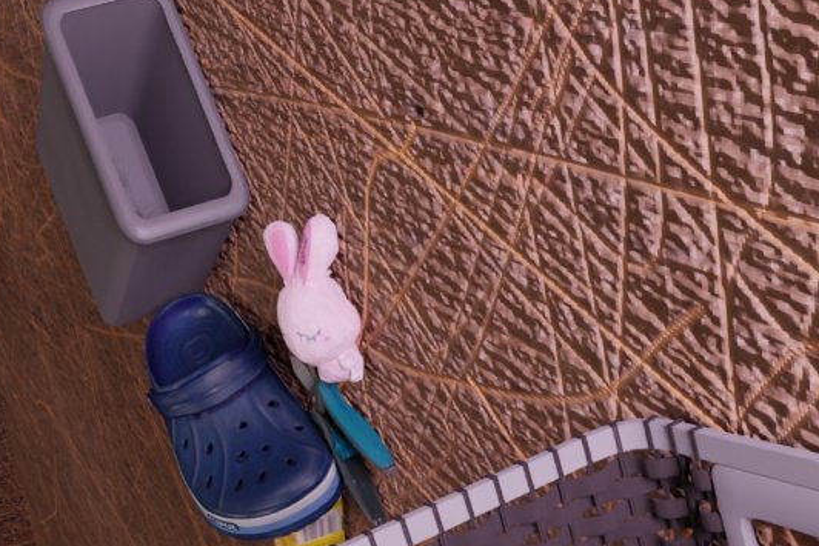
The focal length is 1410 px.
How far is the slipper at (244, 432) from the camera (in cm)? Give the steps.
Edges: (169, 302), (292, 531)
True size parallel to the image plane ≈ 19.1 cm
Size in the image = sqrt((292 - 169)^2 + (531 - 302)^2) = 260 px
Distance from the camera = focal length * true size / size in the image = 1410 * 19.1 / 260 = 103.6 cm
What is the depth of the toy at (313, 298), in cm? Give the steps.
Edges: (312, 216), (340, 383)
True size parallel to the image plane ≈ 10.7 cm
Size in the image = sqrt((340 - 312)^2 + (383 - 216)^2) = 169 px
Distance from the camera = focal length * true size / size in the image = 1410 * 10.7 / 169 = 89.3 cm
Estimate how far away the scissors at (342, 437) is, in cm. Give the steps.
Edges: (296, 357), (371, 524)
True size parallel to the image plane ≈ 12.3 cm
Size in the image = sqrt((371 - 296)^2 + (524 - 357)^2) = 183 px
Distance from the camera = focal length * true size / size in the image = 1410 * 12.3 / 183 = 94.8 cm
